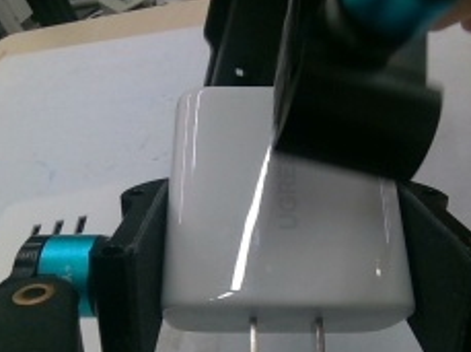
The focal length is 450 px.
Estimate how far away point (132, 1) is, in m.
2.80
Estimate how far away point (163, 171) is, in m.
0.32
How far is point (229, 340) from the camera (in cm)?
20.6
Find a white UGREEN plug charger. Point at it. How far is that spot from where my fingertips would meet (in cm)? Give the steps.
Where the fingertips would meet: pixel (279, 235), depth ≈ 11.2 cm
White UGREEN plug charger: pixel (284, 243), depth ≈ 7.6 cm
Ahead = object depth − fingertip depth = 7.6 − 11.2 = -3.6 cm
Right of the fingertips ≈ -0.3 cm
Down from the fingertips ≈ -0.1 cm
Straight-line distance = √(ahead² + right² + down²) = √((-3.6)² + (-0.3)² + (-0.1)²) = 3.6 cm
